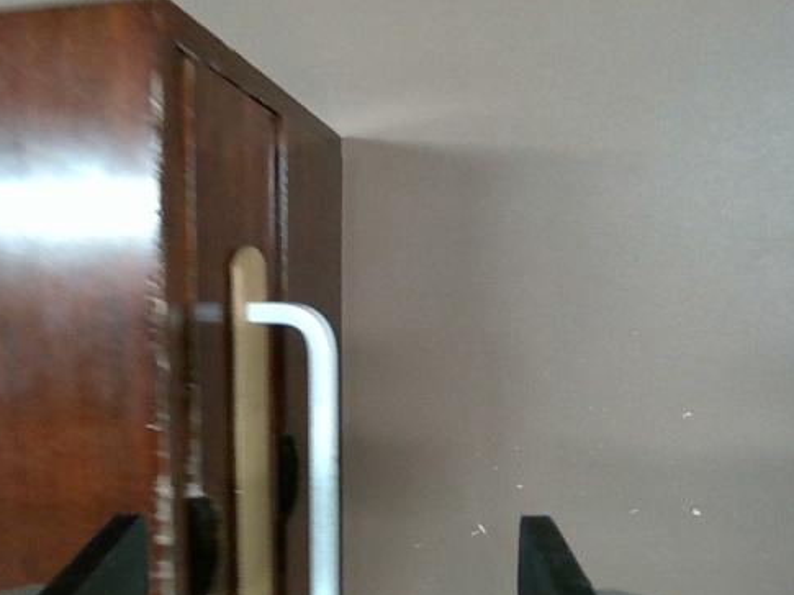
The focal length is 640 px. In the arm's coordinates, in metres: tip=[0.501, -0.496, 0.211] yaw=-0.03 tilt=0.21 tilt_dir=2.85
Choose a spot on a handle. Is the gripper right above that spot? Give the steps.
Handle: pixel (274, 313)
Going straight down, the gripper lands at: (430, 399)
Offset right in the picture ≈ -0.037 m
Offset up in the picture ≈ 0.059 m
Picture right, in the arm's axes = (cos(yaw), sin(yaw)) = (cos(-0.03), sin(-0.03)) = (1.000, -0.030)
Picture up, in the arm's axes = (-sin(yaw), cos(yaw)) = (0.030, 1.000)
Move = offset right × picture right + offset up × picture up = -0.037 × (1.000, -0.030) + 0.059 × (0.030, 1.000) = (-0.035, 0.060) m
Target = tip + move = (0.501, -0.496) + (-0.035, 0.060) = (0.466, -0.436) m
Distance to move = √((-0.035)² + 0.060²) = 0.069 m
Lined up (within 0.02 m)? 0.069 ≥ 0.02, so no
